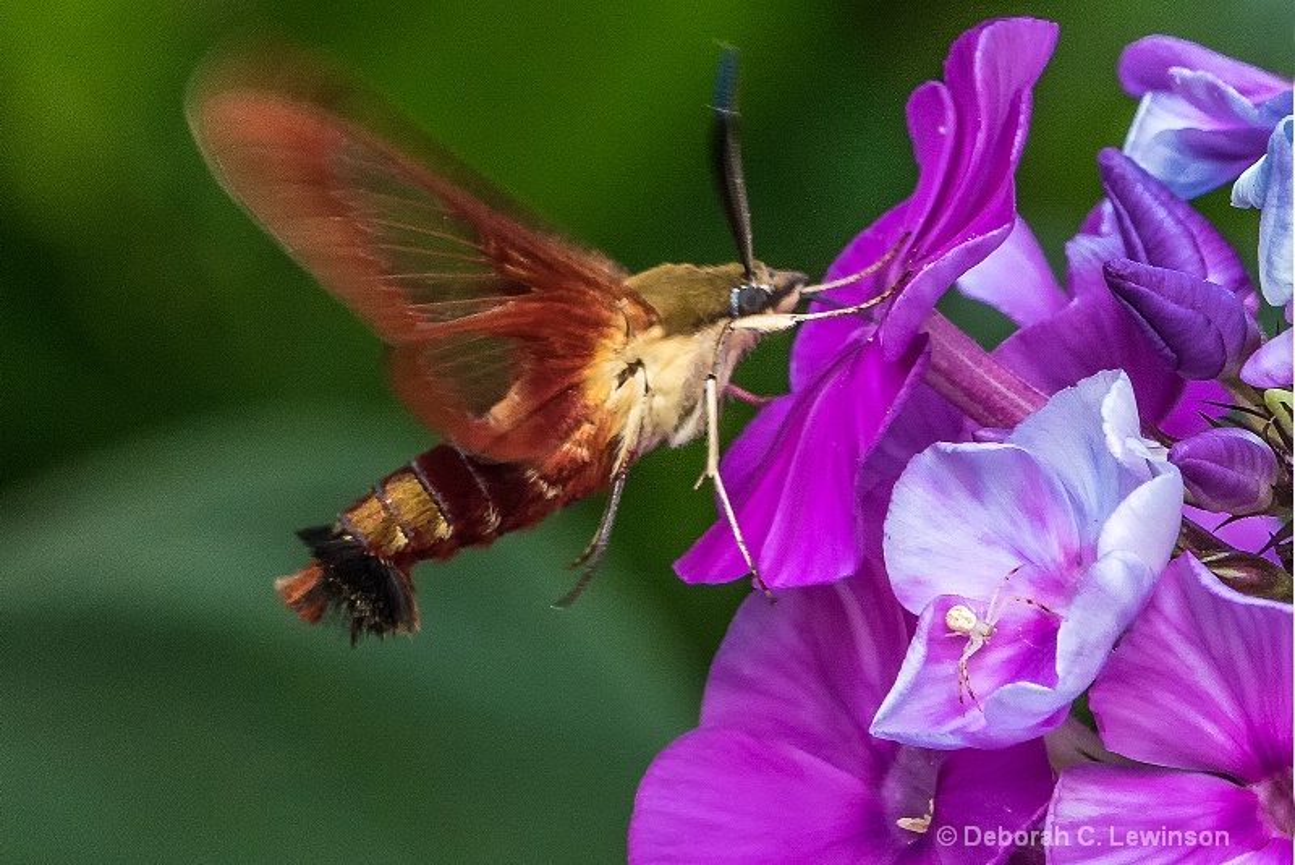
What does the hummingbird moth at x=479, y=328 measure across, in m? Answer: My estimate is 0.042 meters.
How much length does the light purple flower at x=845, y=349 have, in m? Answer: I'd say 0.035 meters.
